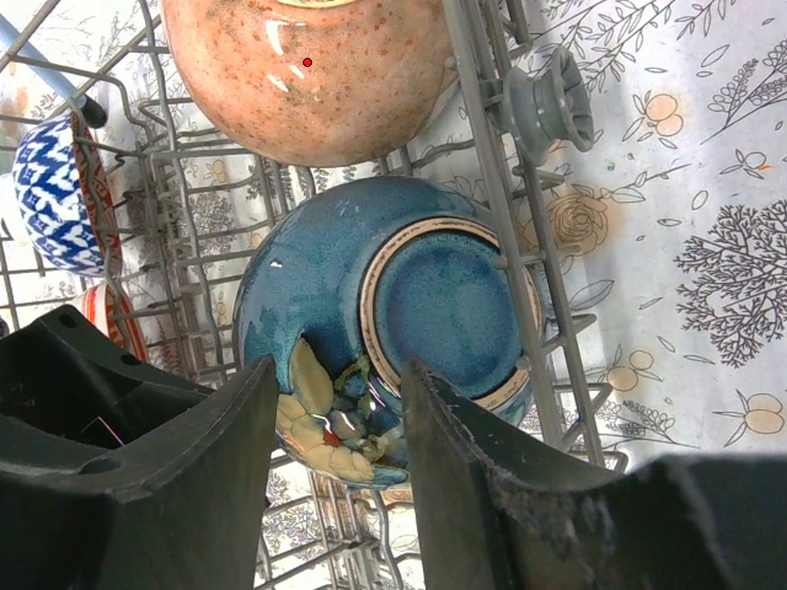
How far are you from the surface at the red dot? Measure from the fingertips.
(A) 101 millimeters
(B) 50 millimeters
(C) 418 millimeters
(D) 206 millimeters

(A) 101 millimeters

